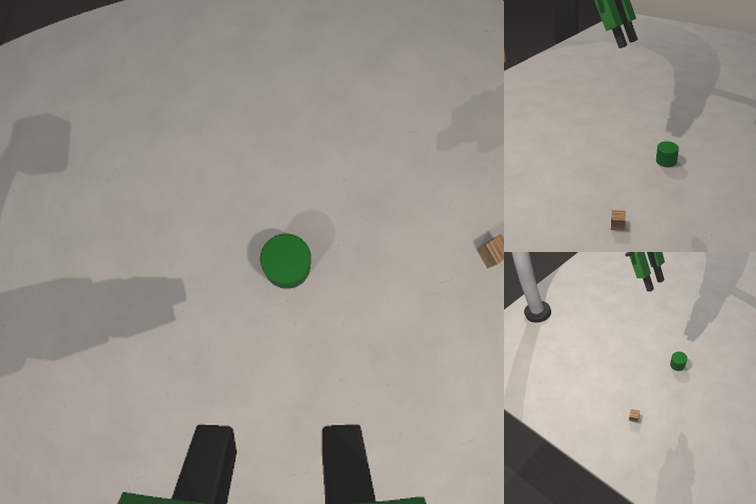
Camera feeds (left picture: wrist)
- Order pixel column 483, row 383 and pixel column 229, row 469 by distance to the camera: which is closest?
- pixel column 229, row 469
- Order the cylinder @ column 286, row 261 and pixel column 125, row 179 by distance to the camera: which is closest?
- the cylinder @ column 286, row 261
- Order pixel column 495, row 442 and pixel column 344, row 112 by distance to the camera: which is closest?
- pixel column 495, row 442
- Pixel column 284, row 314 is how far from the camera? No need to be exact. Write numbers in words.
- thirty-eight centimetres
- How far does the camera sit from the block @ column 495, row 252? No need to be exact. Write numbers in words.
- thirty-four centimetres
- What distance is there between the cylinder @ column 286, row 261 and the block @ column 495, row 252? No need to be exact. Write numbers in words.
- twenty-two centimetres
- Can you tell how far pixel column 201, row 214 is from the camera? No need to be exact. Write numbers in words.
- forty-one centimetres
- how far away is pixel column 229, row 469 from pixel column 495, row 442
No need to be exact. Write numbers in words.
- thirty-six centimetres
